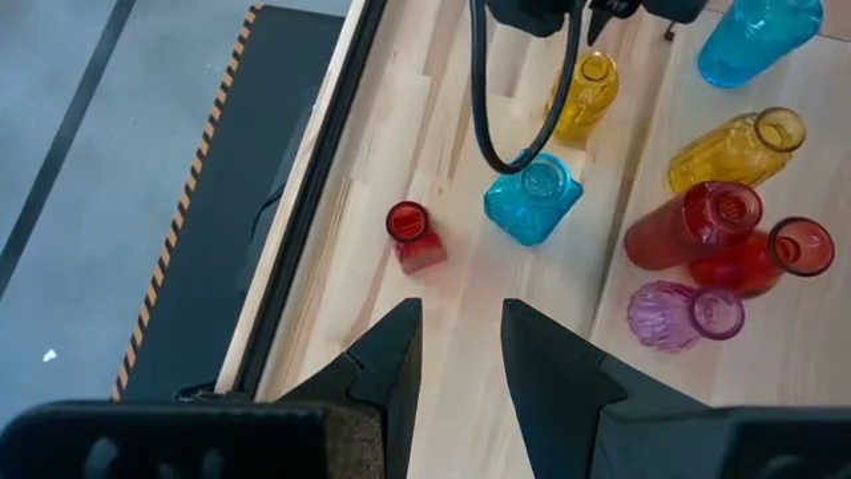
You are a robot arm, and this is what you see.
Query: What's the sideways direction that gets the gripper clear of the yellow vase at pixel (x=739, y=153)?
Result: left
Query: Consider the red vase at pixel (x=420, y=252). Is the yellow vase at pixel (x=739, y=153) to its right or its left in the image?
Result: right
